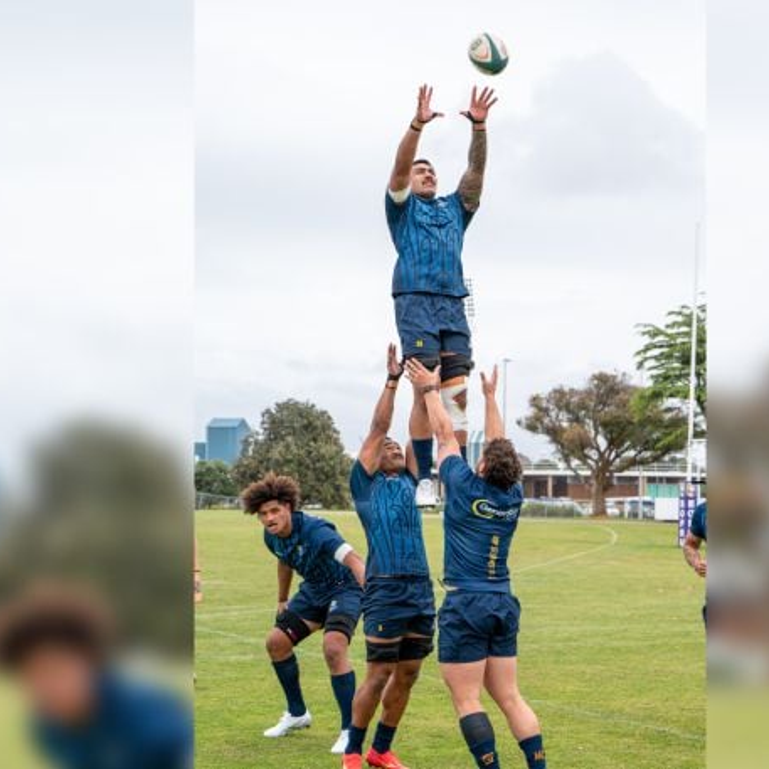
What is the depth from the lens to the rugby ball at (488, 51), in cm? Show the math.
Opposite edges: (488, 32), (488, 75)
Actual size parallel to the image plane ≈ 28.7 cm
Size in pixels = 75 - 32 = 43 px
Focal length ≈ 1260 px
Distance = focal length * actual size / size in pixels = 1260 * 28.7 / 43 = 841.0 cm
